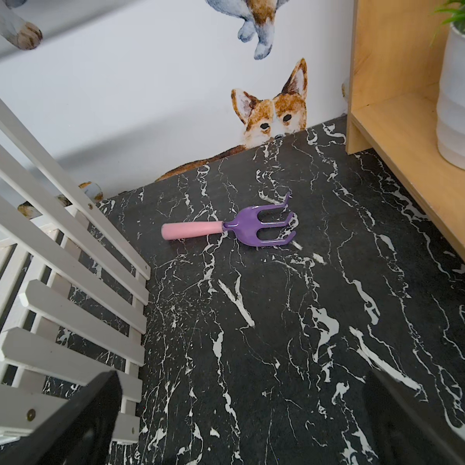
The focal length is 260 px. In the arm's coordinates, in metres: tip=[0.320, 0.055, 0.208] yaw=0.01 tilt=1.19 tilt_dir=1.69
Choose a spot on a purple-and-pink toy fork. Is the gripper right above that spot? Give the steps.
Purple-and-pink toy fork: at (245, 225)
Going straight down, the gripper lands at: (299, 440)
Error right in the picture ~ -0.049 m
Error up in the picture ~ 0.243 m
Picture right, in the arm's axes = (cos(yaw), sin(yaw)) = (cos(0.01), sin(0.01)) = (1.000, 0.010)
Picture up, in the arm's axes = (-sin(yaw), cos(yaw)) = (-0.010, 1.000)
Move = error right * picture right + error up * picture up = -0.049 * (1.000, 0.010) + 0.243 * (-0.010, 1.000) = (-0.051, 0.243) m
New position = tip + move = (0.320, 0.055) + (-0.051, 0.243) = (0.269, 0.298) m
Length of the move = sqrt((-0.051)**2 + 0.243**2) = 0.248 m
Lined up (within 0.02 m)? 0.248 >= 0.02, so no
